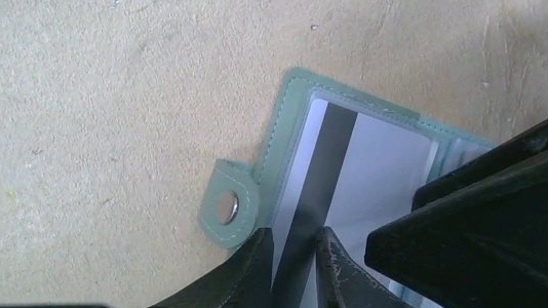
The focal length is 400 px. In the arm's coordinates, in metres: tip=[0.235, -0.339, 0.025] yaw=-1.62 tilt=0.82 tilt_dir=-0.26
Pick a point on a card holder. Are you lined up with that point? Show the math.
Card holder: at (346, 157)
Spot straight below the gripper: (290, 231)
Gap right in the picture ~ 0.022 m
Gap up in the picture ~ 0.029 m
Picture right, in the arm's axes = (cos(yaw), sin(yaw)) = (cos(-1.62), sin(-1.62)) = (-0.049, -0.999)
Picture up, in the arm's axes = (-sin(yaw), cos(yaw)) = (0.999, -0.049)
Move = gap right * picture right + gap up * picture up = 0.022 * (-0.049, -0.999) + 0.029 * (0.999, -0.049) = (0.028, -0.023) m
Target = tip + move = (0.235, -0.339) + (0.028, -0.023) = (0.263, -0.362) m
Length of the move = sqrt(0.028**2 + (-0.023)**2) = 0.036 m
Lined up (within 0.02 m)? 0.036 >= 0.02, so no
